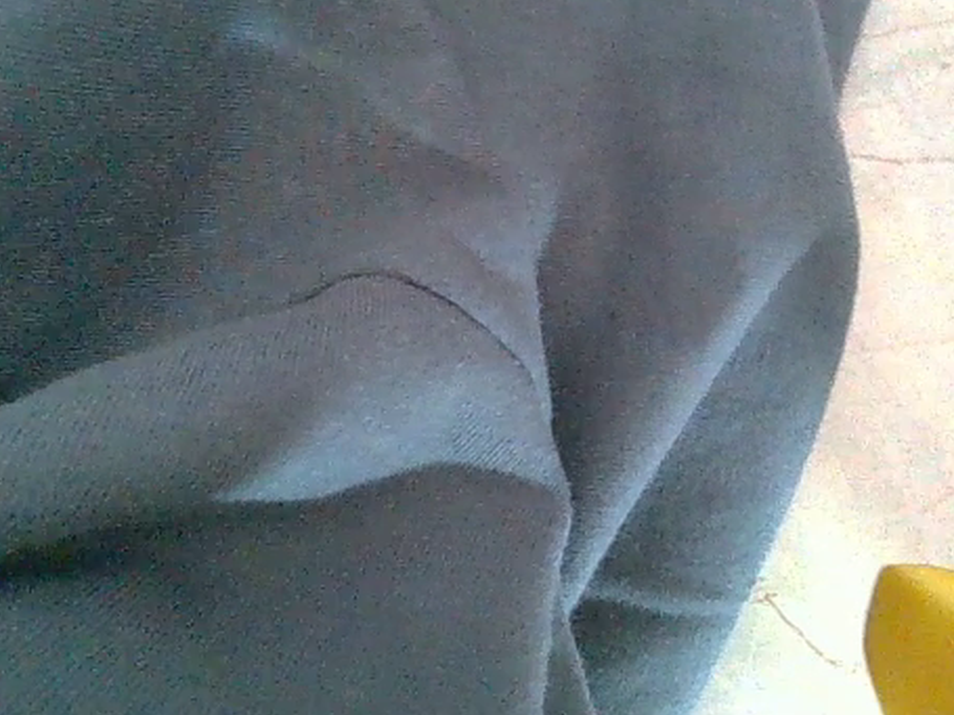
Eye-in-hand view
**Question:** How far sideways must you move the gripper to be aligned with the cloth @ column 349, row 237? Report lengths in millimeters.
**Answer:** left by 21 mm

**Question:** in the cam frame, jaws up or down toward the cloth
**Answer:** up

**Question:** What's the forward offset of the cloth from the fingertips along the tool axis? Report lengths in millimeters.
**Answer:** 31 mm

